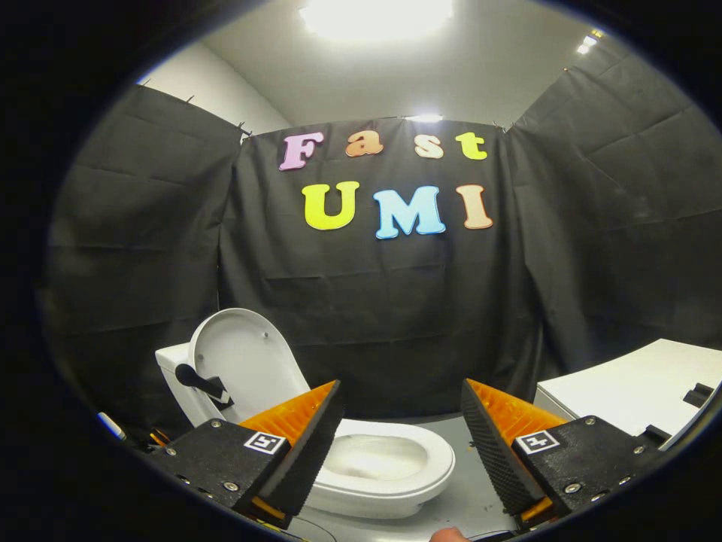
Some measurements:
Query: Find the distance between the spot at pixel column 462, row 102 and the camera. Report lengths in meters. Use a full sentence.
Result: The distance between the lens and the spot at pixel column 462, row 102 is 1.980 m.
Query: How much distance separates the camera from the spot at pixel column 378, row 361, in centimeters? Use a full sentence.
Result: The distance between the lens and the spot at pixel column 378, row 361 is 112.4 cm.
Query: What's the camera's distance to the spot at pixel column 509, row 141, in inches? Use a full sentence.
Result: Measured from the camera, the spot at pixel column 509, row 141 is 46.0 in away.
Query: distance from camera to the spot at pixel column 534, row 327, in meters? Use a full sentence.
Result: In this image, the depth of the spot at pixel column 534, row 327 is roughly 0.920 m.
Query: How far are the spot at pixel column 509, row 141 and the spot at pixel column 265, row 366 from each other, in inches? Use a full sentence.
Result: The estimated distance from the spot at pixel column 265, row 366 to the spot at pixel column 509, row 141 is 71.3 in.
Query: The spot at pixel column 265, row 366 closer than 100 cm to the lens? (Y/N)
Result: Y
